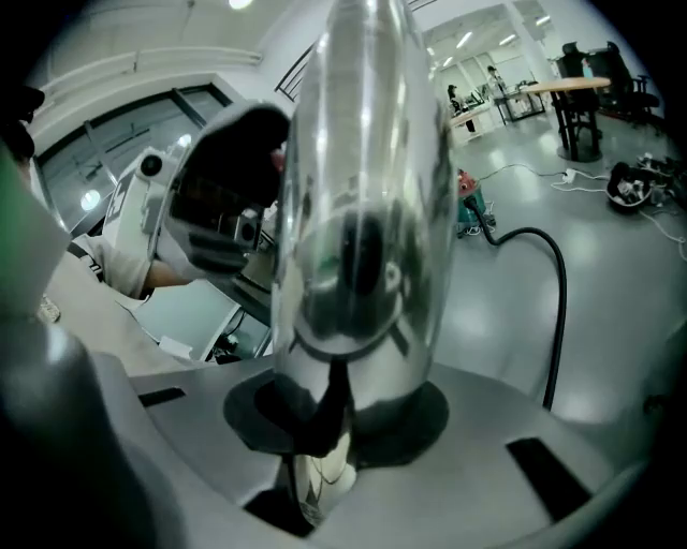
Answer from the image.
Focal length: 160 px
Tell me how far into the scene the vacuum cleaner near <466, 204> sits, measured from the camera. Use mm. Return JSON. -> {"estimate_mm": 985}
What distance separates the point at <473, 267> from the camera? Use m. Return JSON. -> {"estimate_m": 0.933}
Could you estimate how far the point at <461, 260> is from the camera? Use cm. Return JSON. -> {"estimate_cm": 104.9}
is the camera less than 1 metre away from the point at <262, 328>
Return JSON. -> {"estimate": false}
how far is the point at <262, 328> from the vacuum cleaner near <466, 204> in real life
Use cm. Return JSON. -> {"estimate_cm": 258.9}
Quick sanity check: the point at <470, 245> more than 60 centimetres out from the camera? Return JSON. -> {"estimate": true}
